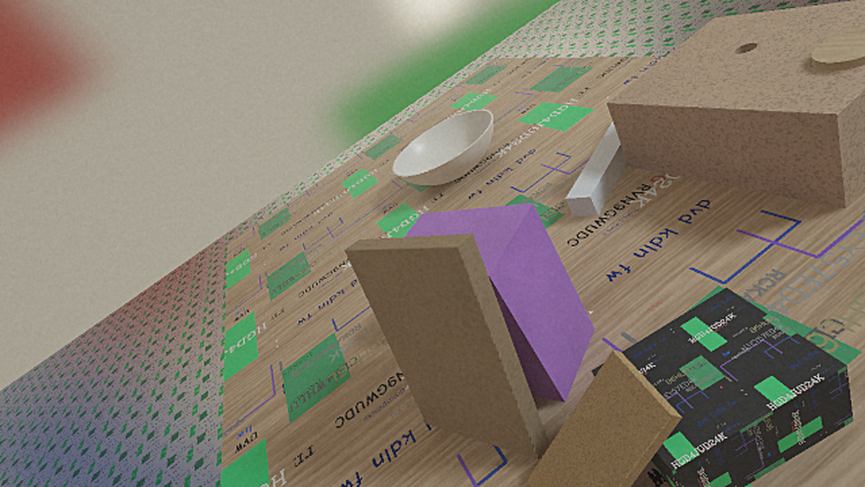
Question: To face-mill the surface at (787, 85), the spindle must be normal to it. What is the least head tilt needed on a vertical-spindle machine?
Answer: About 0°.

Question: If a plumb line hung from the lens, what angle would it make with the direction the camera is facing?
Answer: About 62°.

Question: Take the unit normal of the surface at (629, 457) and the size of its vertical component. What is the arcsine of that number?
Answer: About 54°.

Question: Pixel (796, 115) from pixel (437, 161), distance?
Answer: About 49.4 cm.

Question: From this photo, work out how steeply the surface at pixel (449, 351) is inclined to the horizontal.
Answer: About 76°.

